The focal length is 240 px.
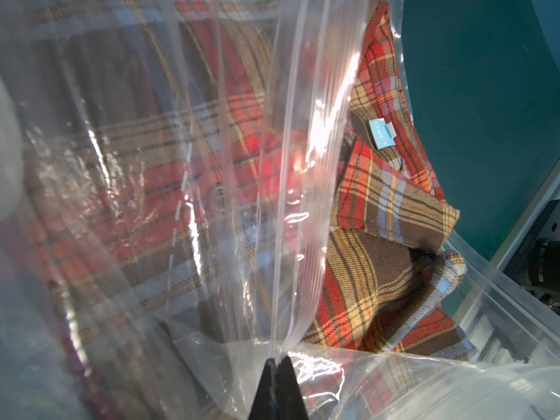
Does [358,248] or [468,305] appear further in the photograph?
[468,305]

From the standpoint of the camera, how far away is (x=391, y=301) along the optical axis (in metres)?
0.157

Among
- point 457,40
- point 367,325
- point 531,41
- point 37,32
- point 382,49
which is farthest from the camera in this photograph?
point 531,41

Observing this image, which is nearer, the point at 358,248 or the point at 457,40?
the point at 358,248

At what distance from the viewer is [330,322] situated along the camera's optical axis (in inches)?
5.65

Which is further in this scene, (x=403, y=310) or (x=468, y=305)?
(x=468, y=305)

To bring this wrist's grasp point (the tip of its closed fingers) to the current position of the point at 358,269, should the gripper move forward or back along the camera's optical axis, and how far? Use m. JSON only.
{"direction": "forward", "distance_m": 0.056}

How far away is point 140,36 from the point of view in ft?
0.360

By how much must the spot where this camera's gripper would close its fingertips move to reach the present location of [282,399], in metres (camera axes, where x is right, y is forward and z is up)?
(0.001, -0.026, -0.001)

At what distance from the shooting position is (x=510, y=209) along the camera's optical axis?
0.872 feet

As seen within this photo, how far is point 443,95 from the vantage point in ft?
0.755

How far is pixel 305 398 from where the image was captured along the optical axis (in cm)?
14.4

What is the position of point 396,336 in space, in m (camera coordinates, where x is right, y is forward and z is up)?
(0.076, 0.152, -0.078)

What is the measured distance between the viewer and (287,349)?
0.131m

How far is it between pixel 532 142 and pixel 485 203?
0.423ft

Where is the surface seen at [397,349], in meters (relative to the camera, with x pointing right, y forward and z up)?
(0.080, 0.159, -0.089)

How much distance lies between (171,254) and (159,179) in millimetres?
36

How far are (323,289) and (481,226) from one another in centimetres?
20.8

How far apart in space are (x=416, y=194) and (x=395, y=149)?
37mm

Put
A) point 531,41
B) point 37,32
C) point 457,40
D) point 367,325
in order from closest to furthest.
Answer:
point 37,32
point 367,325
point 457,40
point 531,41

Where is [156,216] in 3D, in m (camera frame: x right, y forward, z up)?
(-0.060, 0.113, -0.003)

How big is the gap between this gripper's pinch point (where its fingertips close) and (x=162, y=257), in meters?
0.069

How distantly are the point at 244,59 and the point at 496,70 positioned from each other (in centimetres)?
31.3

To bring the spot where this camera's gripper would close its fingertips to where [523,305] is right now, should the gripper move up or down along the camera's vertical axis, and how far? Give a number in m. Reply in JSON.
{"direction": "down", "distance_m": 0.039}

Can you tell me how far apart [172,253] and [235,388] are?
7.7cm

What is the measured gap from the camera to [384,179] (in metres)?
0.156

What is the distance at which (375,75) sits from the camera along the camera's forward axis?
188 mm
